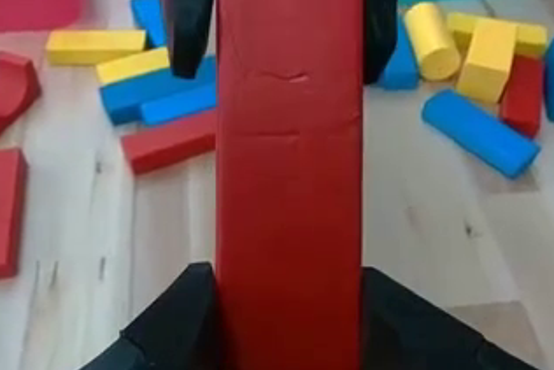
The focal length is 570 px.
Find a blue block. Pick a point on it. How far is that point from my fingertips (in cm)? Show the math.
Where the fingertips would meet: pixel (287, 292), depth: about 11.0 cm
Blue block: pixel (458, 118), depth: about 37.8 cm
Forward = object depth - fingertip depth = 37.8 - 11.0 = 26.8 cm
Right of the fingertips: about 13.9 cm
Down from the fingertips: about -6.9 cm
Total distance = sqrt(forward^2 + right^2 + down^2) = sqrt(26.8^2 + 13.9^2 + (-6.9)^2) = 31.0 cm
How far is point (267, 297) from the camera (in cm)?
9.4
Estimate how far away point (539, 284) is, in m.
0.31
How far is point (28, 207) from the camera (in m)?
0.35
